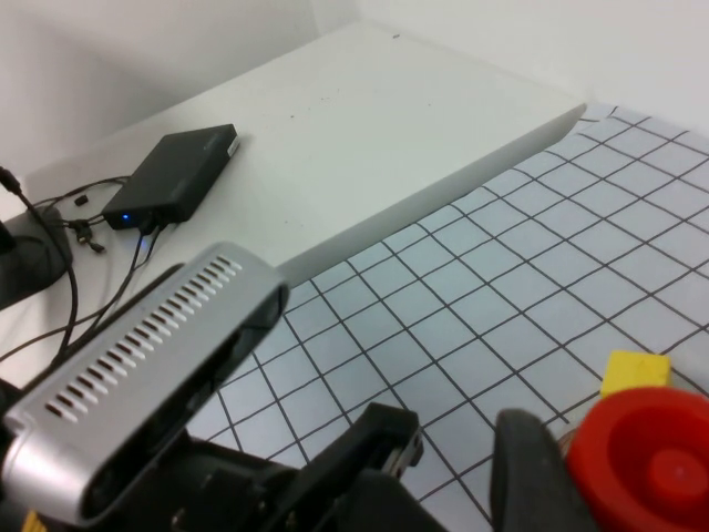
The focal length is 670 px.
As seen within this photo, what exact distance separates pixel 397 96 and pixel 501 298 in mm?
434

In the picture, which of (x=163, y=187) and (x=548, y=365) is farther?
(x=163, y=187)

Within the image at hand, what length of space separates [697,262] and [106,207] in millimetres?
614

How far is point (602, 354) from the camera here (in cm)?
48.4

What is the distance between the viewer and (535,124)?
0.746 metres

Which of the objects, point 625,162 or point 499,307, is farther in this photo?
point 625,162

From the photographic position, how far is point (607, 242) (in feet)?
1.891

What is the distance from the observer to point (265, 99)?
1.010 metres

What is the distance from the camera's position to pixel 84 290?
2.340 ft

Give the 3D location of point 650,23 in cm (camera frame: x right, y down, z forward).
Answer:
(28.6, -23.4, 63.4)

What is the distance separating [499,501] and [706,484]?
0.044 m

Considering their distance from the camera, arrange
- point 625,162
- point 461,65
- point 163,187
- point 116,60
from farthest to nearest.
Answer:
1. point 116,60
2. point 461,65
3. point 163,187
4. point 625,162

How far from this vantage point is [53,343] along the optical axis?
0.653m

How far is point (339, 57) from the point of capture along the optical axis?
41.98 inches

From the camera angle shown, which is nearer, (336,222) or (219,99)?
(336,222)

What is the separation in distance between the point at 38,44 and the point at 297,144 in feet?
1.531

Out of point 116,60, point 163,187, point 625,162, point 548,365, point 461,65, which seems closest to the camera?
point 548,365

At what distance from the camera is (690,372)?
1.481ft

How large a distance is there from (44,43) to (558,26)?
29.45 inches

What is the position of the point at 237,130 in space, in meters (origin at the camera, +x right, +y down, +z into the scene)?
(-0.153, -0.202, 0.952)

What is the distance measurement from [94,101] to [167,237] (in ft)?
1.514

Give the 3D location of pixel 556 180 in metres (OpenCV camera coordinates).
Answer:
(0.208, -0.091, 0.664)

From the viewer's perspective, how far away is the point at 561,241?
0.596 meters
